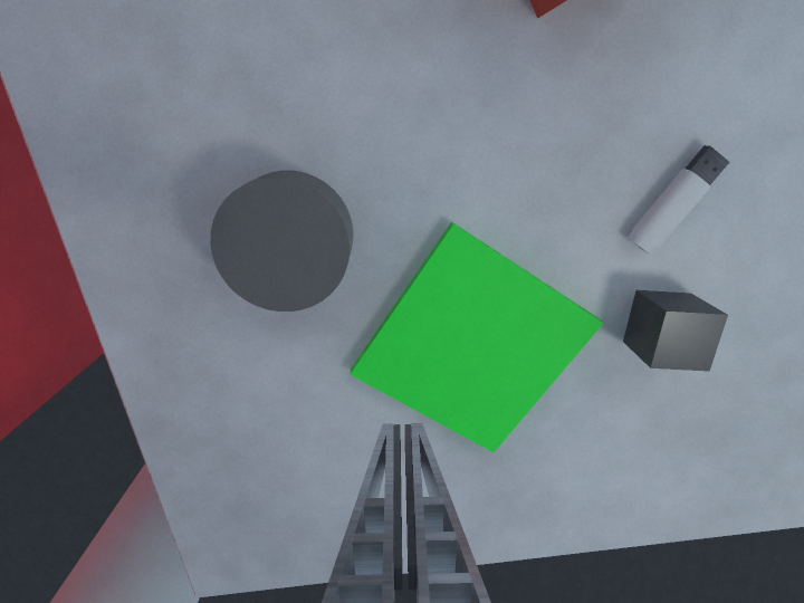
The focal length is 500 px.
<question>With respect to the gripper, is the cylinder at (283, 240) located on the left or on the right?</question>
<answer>left</answer>
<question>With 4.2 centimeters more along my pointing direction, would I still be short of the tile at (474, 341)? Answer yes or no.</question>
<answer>yes</answer>
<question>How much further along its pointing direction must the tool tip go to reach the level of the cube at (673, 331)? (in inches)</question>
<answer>3.3 inches</answer>
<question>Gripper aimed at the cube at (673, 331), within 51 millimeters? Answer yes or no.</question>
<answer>no</answer>
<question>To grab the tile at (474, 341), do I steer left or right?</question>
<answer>right</answer>
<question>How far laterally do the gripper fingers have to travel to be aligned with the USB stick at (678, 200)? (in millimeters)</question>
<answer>right 118 millimeters</answer>
